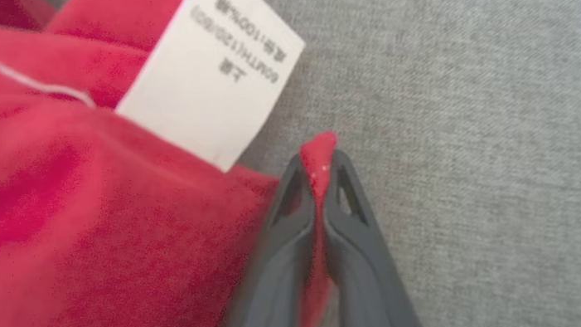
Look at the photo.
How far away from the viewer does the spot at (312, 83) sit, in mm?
Approximately 116 mm.
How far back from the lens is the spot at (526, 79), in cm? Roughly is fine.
I'd say 11 cm.
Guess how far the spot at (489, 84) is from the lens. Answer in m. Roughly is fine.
Roughly 0.11 m.
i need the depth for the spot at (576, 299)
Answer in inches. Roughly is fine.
Somewhere near 4 in.
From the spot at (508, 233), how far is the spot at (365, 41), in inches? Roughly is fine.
~3 in
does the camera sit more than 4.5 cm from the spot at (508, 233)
Yes.
